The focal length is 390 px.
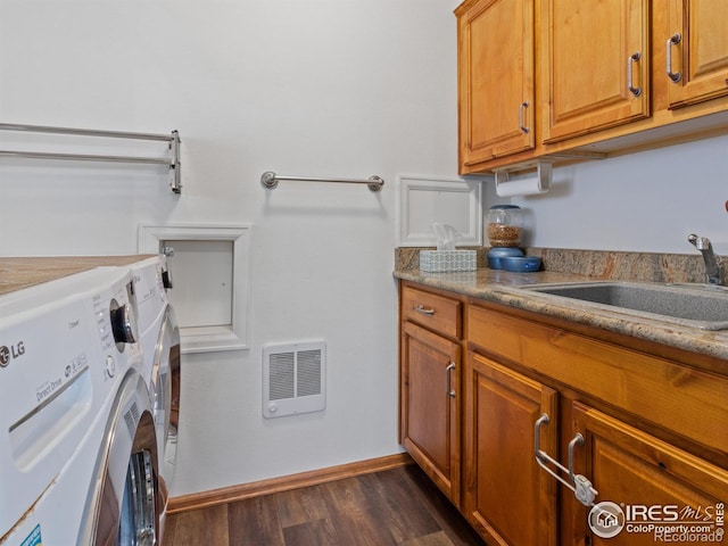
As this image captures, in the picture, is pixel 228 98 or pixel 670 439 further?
pixel 228 98

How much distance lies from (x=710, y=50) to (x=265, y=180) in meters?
1.44

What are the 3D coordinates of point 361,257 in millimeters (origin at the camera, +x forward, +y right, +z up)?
(1817, -13, 71)

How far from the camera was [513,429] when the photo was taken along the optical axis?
1.10 metres

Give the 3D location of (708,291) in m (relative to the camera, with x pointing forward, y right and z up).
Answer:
(1.11, 0.97, -0.05)

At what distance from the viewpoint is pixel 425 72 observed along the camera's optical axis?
6.21ft

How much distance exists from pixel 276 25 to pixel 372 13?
0.45 metres

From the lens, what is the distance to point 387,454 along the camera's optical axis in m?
1.87

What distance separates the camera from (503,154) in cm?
166

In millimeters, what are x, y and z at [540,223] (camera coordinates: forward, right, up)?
(1885, 850, 238)

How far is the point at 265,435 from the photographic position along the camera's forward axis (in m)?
1.69

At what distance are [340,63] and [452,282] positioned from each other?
1121mm

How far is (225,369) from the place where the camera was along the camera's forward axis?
5.35 feet

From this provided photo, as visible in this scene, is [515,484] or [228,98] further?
[228,98]

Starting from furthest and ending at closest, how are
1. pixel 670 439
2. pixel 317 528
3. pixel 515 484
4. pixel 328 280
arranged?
pixel 328 280
pixel 317 528
pixel 515 484
pixel 670 439

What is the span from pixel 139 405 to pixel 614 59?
1.50 m

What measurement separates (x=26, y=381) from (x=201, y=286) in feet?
4.70

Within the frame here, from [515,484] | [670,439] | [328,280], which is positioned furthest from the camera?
[328,280]

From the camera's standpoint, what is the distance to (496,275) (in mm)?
1612

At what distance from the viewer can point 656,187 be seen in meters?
1.38

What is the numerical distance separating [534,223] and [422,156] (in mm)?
638

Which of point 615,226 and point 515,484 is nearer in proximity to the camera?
point 515,484

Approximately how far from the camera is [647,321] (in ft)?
2.49
